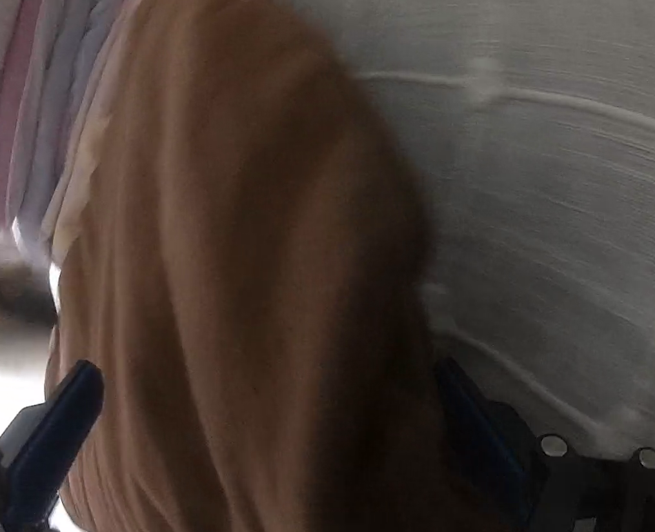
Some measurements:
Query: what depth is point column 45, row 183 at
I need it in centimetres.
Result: 61.6 cm.
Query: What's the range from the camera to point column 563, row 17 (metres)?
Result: 0.088 m.
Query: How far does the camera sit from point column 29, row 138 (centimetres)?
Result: 53.2 cm.
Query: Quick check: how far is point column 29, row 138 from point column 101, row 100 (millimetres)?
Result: 170 mm.
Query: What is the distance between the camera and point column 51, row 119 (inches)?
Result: 21.1 in.
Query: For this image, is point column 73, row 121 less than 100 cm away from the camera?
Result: Yes.
